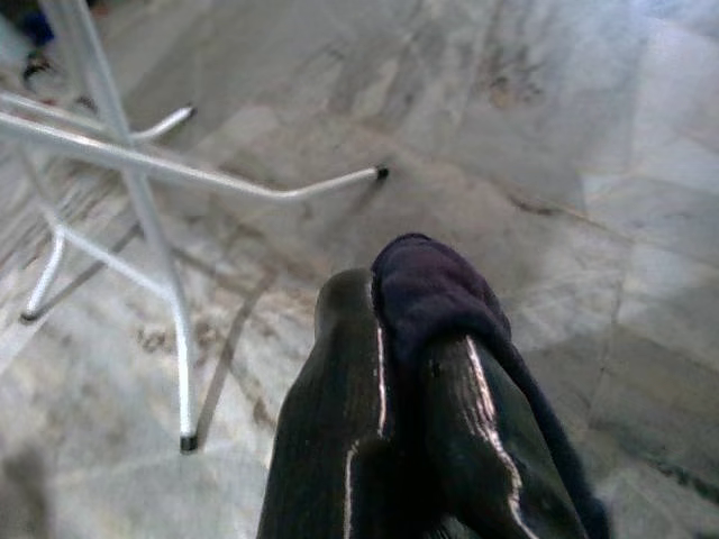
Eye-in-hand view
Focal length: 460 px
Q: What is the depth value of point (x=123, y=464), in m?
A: 0.764
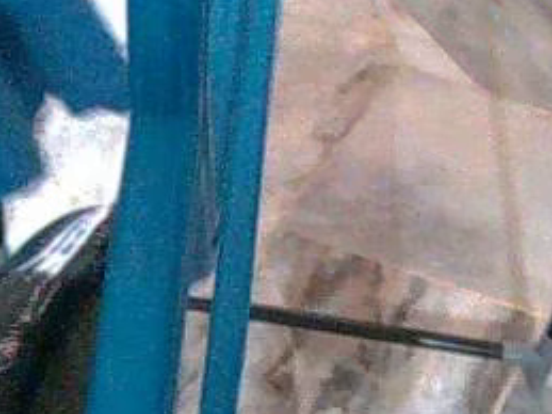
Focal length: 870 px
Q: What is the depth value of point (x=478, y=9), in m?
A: 1.165
